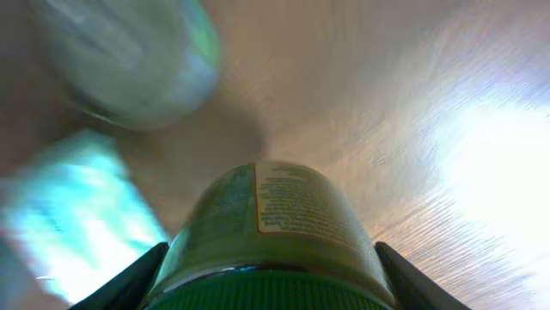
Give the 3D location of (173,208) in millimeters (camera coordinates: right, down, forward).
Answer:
(-72, 39, 200)

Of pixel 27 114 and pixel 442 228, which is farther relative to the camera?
pixel 27 114

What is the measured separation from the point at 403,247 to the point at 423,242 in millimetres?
13

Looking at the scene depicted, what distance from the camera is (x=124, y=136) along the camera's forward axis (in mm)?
189

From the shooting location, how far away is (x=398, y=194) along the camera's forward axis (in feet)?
0.562

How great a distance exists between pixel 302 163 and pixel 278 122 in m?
0.029

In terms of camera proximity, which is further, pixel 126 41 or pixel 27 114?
pixel 27 114

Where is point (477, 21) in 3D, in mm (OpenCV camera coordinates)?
(102, -66, 138)

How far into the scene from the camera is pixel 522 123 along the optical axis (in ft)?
0.488

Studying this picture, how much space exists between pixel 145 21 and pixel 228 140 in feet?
0.278

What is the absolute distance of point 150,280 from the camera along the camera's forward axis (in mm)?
74

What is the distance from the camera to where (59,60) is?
0.589 feet

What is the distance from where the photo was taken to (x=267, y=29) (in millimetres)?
154

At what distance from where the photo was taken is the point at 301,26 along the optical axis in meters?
0.151

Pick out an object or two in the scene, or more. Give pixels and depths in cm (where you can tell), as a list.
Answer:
- green-lidded jar (275, 232)
- packet (59, 214): 15.9 cm
- bottle (129, 56): 17.1 cm

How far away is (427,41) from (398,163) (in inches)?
2.66

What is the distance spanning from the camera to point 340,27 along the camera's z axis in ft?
0.487
